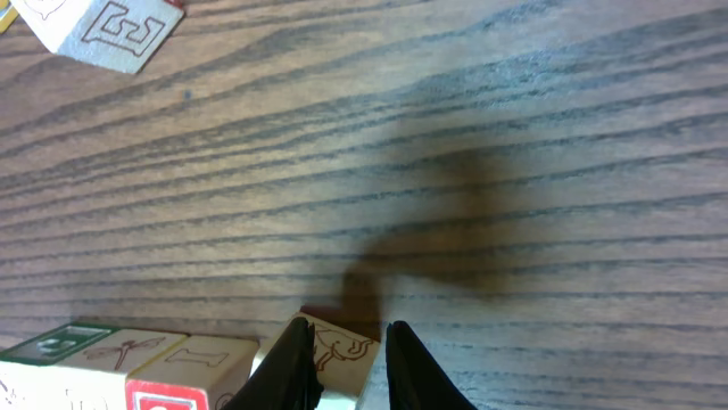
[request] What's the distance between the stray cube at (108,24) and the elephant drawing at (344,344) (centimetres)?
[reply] Around 12.0 centimetres.
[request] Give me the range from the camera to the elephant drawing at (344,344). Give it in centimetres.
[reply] The camera is 11.5 centimetres from the elephant drawing at (344,344).
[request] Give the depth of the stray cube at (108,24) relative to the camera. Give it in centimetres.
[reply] About 10.9 centimetres.
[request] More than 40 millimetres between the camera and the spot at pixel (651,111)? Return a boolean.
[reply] True
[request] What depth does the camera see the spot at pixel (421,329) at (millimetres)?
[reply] 118 millimetres or so.
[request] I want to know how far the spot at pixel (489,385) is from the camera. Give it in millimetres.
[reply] It's roughly 115 millimetres from the lens.
